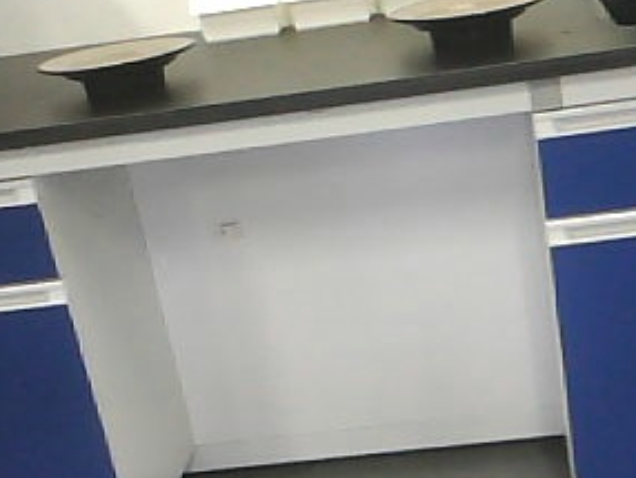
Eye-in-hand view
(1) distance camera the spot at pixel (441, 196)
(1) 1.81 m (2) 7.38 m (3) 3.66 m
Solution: (1)
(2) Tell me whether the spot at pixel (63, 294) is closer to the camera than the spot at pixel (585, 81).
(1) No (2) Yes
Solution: (1)
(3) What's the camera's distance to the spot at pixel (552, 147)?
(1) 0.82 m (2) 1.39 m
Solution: (2)
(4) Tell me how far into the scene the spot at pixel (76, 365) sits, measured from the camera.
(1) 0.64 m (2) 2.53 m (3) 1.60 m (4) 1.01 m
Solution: (3)
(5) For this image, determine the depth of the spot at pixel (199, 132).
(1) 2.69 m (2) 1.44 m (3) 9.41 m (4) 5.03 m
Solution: (2)
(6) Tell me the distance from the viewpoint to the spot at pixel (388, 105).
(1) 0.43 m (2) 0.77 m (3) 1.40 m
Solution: (3)
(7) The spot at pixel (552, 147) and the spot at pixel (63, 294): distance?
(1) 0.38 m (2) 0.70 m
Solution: (2)
